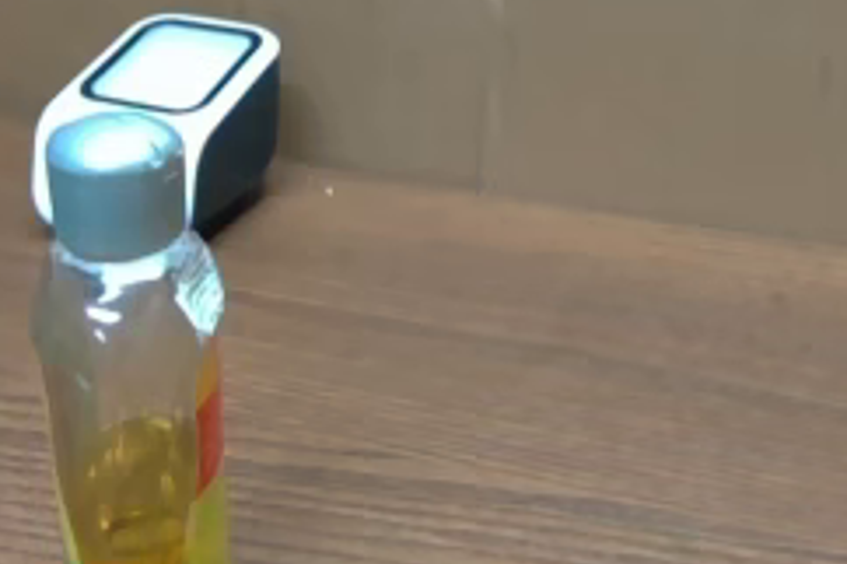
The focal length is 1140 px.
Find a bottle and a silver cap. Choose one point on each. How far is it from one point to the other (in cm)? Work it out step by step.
Bottle: pixel (131, 303), depth ≈ 26.3 cm
Silver cap: pixel (113, 152), depth ≈ 25.4 cm
Offset in the image plane ≈ 3.4 cm
Depth offset = 26.3 - 25.4 = 0.9 cm
Straight-line distance = sqrt(offset in the image plane^2 + depth offset^2) = sqrt(3.4^2 + 0.9^2) = 3.5 cm
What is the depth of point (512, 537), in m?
0.389
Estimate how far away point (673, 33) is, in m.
0.596
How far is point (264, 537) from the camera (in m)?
0.382
